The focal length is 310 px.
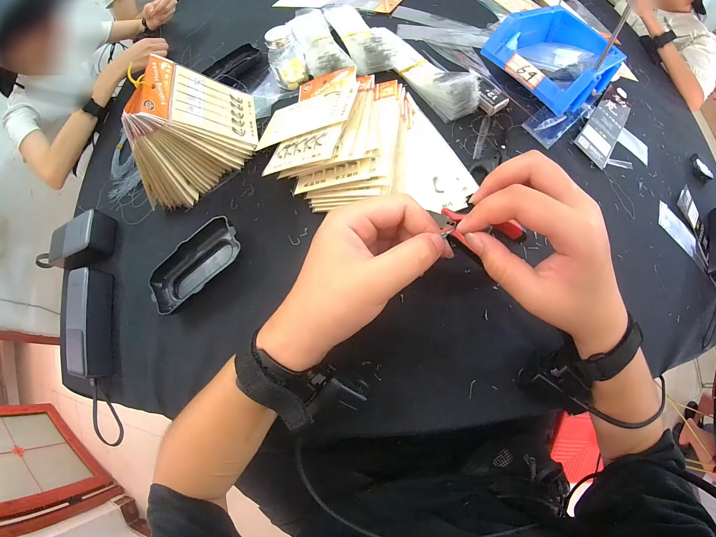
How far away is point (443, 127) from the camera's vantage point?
0.291 m

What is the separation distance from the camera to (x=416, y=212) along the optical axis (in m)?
0.191

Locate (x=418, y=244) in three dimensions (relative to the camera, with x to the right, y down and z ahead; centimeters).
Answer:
(3.4, -1.4, 17.1)

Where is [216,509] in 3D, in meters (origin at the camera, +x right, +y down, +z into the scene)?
(-0.138, 0.228, 0.202)

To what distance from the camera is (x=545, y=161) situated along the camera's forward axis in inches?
5.98

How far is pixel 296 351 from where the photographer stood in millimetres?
181

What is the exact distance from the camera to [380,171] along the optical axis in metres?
0.242

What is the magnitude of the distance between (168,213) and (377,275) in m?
0.274

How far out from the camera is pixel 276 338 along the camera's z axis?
0.604 feet

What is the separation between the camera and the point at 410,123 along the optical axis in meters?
0.273

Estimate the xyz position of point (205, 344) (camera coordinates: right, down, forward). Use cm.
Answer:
(-14.6, 7.1, 26.3)

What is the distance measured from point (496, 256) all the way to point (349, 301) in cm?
9.1

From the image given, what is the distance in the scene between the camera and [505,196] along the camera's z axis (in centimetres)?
15.7

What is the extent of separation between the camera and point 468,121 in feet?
0.953
